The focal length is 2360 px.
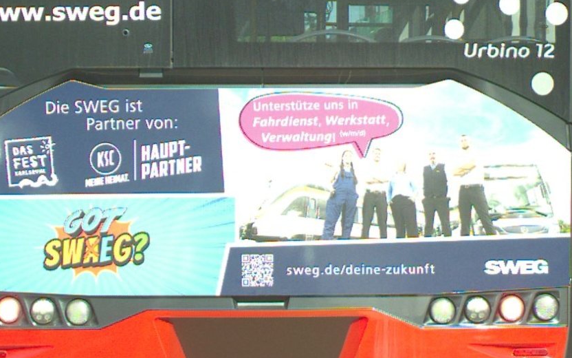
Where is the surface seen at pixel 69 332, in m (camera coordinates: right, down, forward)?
(-0.83, 0.58, 9.11)

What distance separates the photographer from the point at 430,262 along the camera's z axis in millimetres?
9079

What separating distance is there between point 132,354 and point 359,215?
103cm

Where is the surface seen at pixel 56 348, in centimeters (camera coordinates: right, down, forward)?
(-89, 65, 910)

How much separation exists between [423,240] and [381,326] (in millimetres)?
370

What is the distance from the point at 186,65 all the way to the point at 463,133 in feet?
3.59

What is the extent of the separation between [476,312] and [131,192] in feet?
4.64

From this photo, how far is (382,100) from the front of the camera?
9.08 meters

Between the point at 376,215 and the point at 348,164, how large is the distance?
8.8 inches

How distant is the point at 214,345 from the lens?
360 inches

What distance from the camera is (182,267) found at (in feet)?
29.7

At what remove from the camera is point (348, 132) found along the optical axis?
902cm

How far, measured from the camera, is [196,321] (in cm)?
912

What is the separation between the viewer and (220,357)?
919cm

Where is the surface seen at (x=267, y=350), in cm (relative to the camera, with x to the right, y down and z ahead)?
(-7, 66, 920)

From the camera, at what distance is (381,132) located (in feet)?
29.6

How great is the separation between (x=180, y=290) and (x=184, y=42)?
95cm

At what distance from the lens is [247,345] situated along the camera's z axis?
9.19 metres
